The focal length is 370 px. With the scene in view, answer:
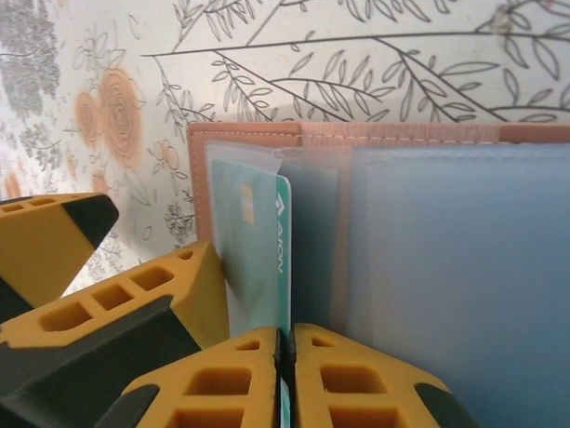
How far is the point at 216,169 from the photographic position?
4.85 inches

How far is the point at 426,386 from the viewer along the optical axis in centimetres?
6.3

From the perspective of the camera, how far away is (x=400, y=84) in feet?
0.254

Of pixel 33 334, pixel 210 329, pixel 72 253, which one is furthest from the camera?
pixel 72 253

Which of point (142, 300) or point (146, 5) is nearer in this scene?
point (142, 300)

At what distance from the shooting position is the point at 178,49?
0.422ft

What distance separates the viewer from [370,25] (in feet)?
0.259

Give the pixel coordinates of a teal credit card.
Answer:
(281,258)

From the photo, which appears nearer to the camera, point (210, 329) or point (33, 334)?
point (33, 334)

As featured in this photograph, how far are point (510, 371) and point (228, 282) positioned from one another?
8.7cm

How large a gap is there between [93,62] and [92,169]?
61mm

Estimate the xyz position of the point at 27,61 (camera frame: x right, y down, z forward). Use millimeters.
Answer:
(-180, -106, 252)

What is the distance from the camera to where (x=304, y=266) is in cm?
9.6

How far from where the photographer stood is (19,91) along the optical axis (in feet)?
0.930

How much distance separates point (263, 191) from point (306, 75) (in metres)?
0.032

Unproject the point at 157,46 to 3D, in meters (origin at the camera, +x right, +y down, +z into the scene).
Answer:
(-0.048, -0.064, 0.137)

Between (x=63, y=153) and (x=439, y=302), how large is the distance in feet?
0.831

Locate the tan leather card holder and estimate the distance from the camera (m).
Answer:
[265, 136], 0.107 m

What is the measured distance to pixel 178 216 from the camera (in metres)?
0.155
